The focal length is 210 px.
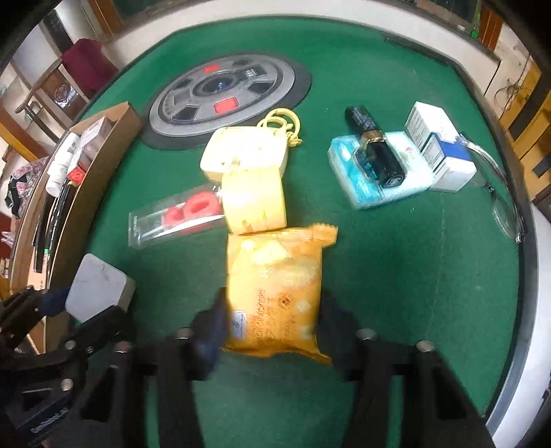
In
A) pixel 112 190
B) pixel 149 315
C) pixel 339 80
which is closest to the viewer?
pixel 149 315

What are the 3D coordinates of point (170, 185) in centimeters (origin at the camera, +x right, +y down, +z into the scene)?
(-8.5, -4.4, 15.8)

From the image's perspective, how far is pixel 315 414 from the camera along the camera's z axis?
0.316ft

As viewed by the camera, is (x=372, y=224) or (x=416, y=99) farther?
(x=416, y=99)

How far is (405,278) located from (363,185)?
0.067m

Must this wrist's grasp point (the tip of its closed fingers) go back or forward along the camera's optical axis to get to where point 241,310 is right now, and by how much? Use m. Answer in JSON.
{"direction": "back", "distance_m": 0.032}

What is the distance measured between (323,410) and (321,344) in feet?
0.198

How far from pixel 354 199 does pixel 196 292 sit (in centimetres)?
11.9

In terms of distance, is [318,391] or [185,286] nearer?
[318,391]

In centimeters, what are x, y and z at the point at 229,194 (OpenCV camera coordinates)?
(-2.2, -2.3, 10.9)

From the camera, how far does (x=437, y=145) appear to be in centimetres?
11.3

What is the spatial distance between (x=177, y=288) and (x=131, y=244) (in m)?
0.056

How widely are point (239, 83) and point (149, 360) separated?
10.36 inches

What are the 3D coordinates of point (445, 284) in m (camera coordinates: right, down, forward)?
(0.125, 0.034, 0.112)

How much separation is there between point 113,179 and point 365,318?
10.20 inches

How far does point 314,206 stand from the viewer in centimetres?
13.9

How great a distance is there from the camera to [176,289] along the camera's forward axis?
5.12 inches

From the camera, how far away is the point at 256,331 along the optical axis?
0.306 feet

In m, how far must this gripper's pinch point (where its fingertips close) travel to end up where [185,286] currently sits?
0.059

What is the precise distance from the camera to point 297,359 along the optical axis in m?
0.110

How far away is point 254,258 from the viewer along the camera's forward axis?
0.107 meters

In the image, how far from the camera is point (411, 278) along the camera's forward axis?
0.384 ft

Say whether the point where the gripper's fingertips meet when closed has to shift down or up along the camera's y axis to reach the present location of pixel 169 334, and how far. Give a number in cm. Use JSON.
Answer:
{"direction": "down", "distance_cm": 2.8}

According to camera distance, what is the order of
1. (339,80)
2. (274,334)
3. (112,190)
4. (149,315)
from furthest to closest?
(339,80)
(112,190)
(149,315)
(274,334)

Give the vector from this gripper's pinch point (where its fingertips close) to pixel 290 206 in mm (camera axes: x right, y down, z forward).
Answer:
(11, -58, 11)

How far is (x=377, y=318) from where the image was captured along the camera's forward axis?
4.42 inches

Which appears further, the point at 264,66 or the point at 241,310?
the point at 264,66
